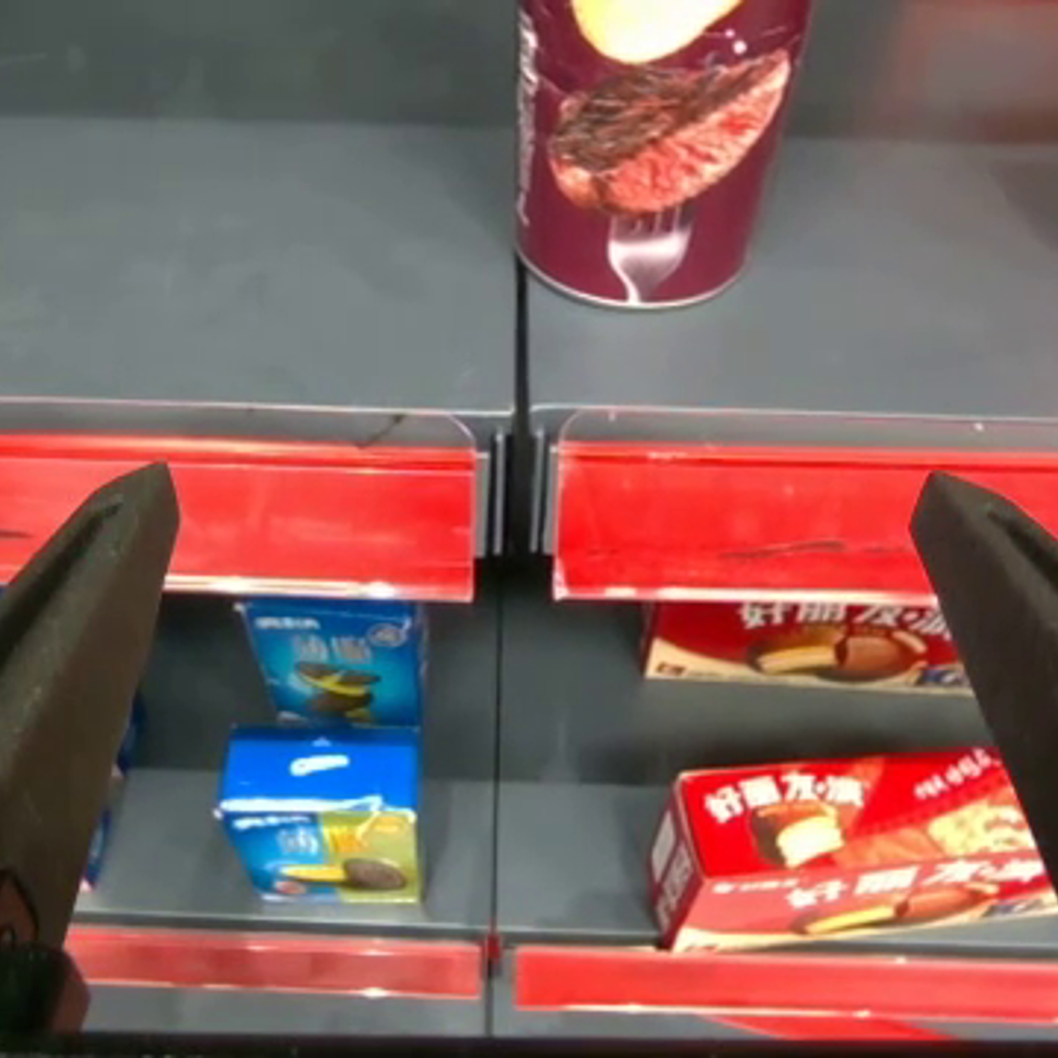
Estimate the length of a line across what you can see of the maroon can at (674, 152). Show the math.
Actual size ≈ 6.0 cm
Opposite edges: (521, 152), (774, 152)
Size in the image = 774 − 521 = 253 px
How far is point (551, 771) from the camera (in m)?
0.58
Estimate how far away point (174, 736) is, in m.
0.59
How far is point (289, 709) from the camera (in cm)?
57.3
